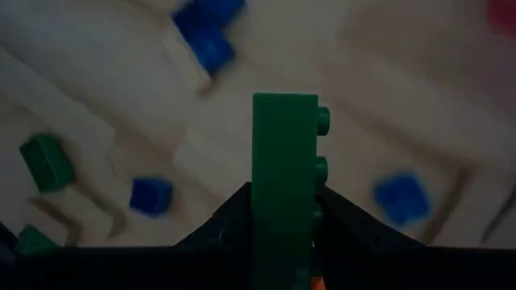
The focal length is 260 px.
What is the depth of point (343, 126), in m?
0.230
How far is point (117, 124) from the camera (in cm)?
29.4
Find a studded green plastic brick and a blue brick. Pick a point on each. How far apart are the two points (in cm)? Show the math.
Studded green plastic brick: at (42, 152), depth ≈ 29.4 cm
Blue brick: at (401, 200), depth ≈ 20.1 cm
Offset across the image ≈ 35.7 cm
Depth offset = 29.4 − 20.1 = 9.3 cm
Straight-line distance = √(offset across the image² + depth offset²) = √(35.7² + 9.3²) = 36.9 cm
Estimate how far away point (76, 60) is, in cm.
31.2
